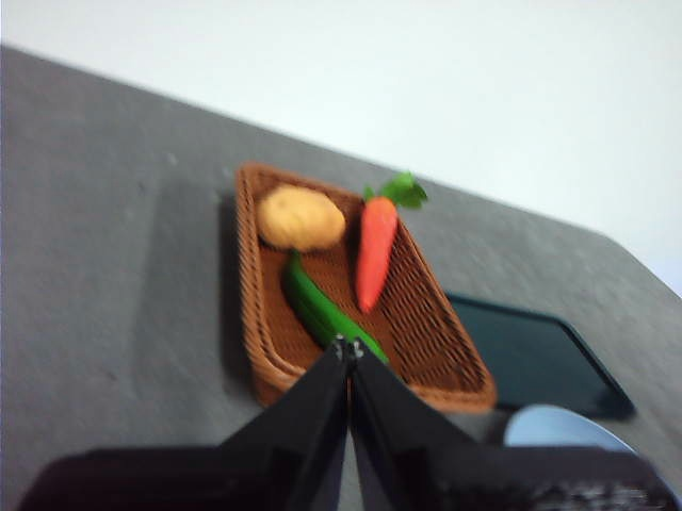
**camera to the potato at x=301, y=218 distance pls
Measure in cm. Don't use digits.**
forty-six centimetres

**camera to the wicker basket at x=257, y=309 distance pls
Measure in cm. Don't use digits.**
thirty-two centimetres

**Estimate the distance that separates the potato at x=301, y=218 and the wicker basket at x=257, y=309. Measure in cm. Don't use digits.**
sixteen centimetres

**Do you think the pepper at x=317, y=307 or the carrot at x=373, y=248 is closer to the camera?**
the pepper

**What's the z-distance of point x=658, y=63 from the camera (cm)? Don't use digits.**
eighty-seven centimetres

